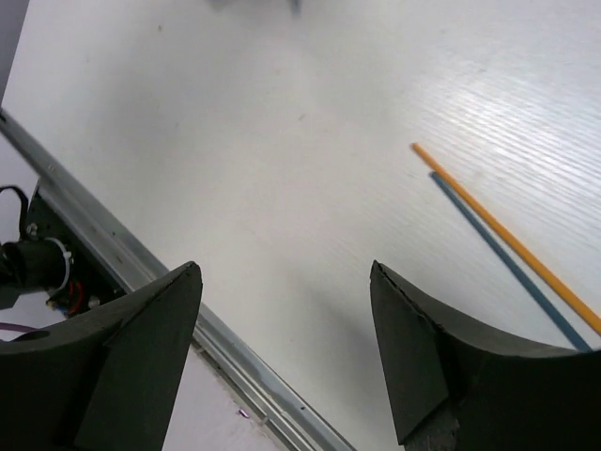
In this image, the depth of the thin dark blue chopstick at (564, 326) is roughly 23.1 centimeters.
Measured left/right from the fingertips, the thin dark blue chopstick at (564, 326) sits 17.4 centimeters to the right.
